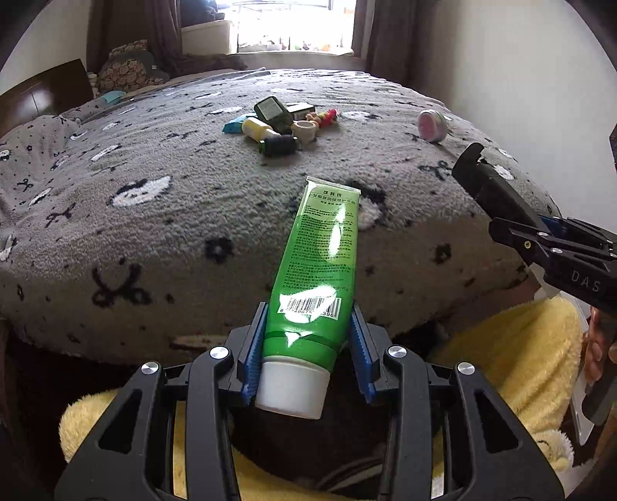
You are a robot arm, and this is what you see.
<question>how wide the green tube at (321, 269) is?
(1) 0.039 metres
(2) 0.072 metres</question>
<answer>(1)</answer>
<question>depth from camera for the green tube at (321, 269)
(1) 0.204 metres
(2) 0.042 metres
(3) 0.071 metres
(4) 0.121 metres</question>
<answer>(4)</answer>
